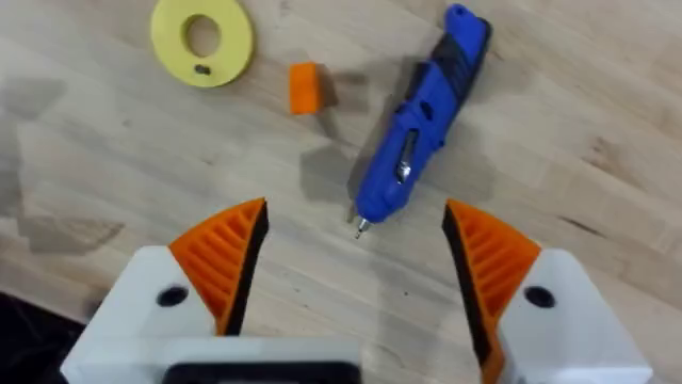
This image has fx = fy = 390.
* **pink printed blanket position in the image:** Not in the image.
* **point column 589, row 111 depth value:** 38 centimetres.
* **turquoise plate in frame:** No.
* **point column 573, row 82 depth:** 37 centimetres.
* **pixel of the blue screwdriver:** column 419, row 117
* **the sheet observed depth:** Not visible.
